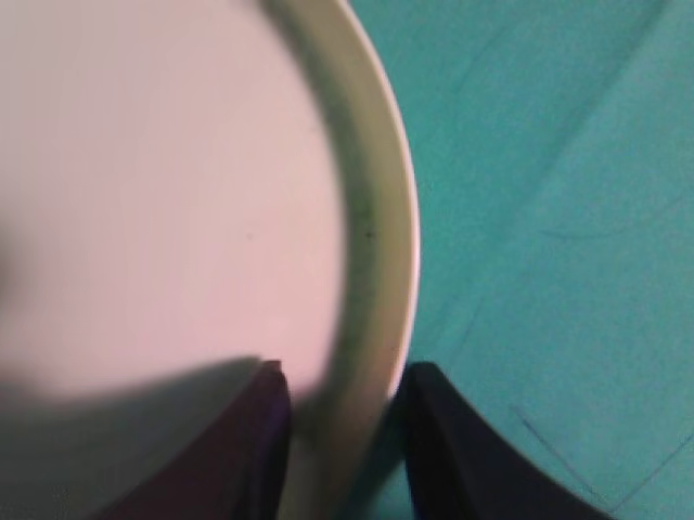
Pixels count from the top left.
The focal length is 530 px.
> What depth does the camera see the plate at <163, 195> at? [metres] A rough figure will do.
Approximately 0.11m
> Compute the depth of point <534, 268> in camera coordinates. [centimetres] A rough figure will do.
Approximately 13cm
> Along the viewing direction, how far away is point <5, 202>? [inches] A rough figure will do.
Approximately 4in
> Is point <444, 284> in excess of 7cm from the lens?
Yes
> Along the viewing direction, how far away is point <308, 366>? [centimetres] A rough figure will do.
Approximately 11cm
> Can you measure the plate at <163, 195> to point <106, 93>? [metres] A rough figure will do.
Approximately 0.02m
